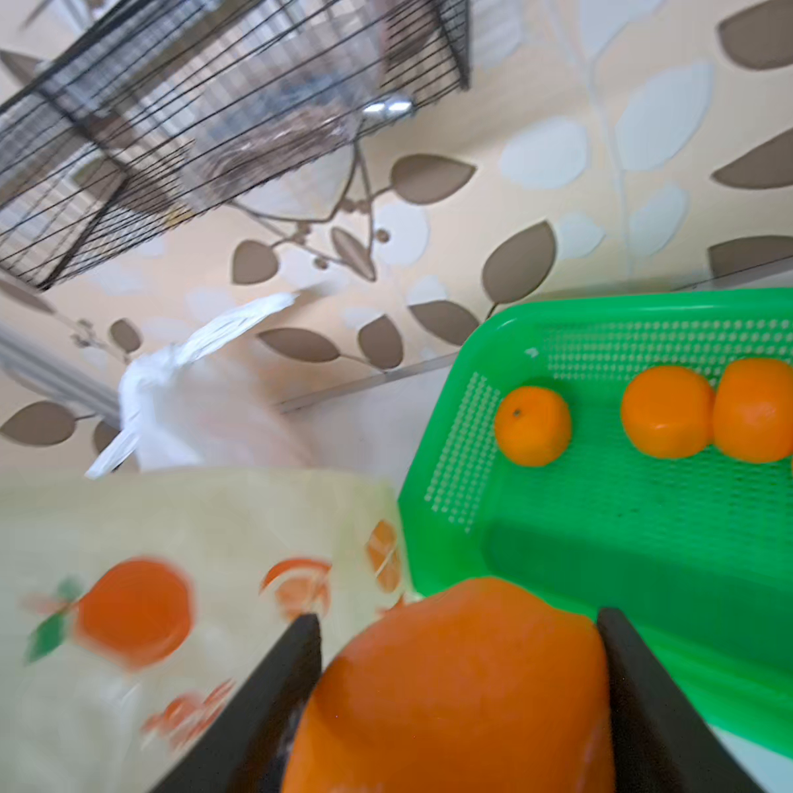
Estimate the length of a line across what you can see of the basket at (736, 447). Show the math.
Actual span ≈ 26.5 cm
Endpoints: (736, 291), (736, 732)
Span in pixels = 732 − 291 = 441 px
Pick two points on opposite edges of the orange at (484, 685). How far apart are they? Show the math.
Actual span ≈ 5.3 cm
Endpoints: (316, 685), (607, 685)
Span in pixels = 607 − 316 = 291 px
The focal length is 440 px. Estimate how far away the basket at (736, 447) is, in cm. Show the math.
Depth = focal length × actual span ÷ span in pixels = 440 × 26.5 ÷ 441 = 26.4 cm
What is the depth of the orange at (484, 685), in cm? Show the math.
Depth = focal length × actual span ÷ span in pixels = 440 × 5.3 ÷ 291 = 8.0 cm
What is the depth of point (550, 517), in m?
0.413
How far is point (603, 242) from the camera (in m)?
0.468
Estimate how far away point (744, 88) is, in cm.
35.4
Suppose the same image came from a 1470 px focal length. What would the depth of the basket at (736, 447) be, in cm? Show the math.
Depth = focal length × actual span ÷ span in pixels = 1470 × 26.5 ÷ 441 = 88.3 cm
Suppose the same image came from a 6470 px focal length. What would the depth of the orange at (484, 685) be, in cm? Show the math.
Depth = focal length × actual span ÷ span in pixels = 6470 × 5.3 ÷ 291 = 117.8 cm
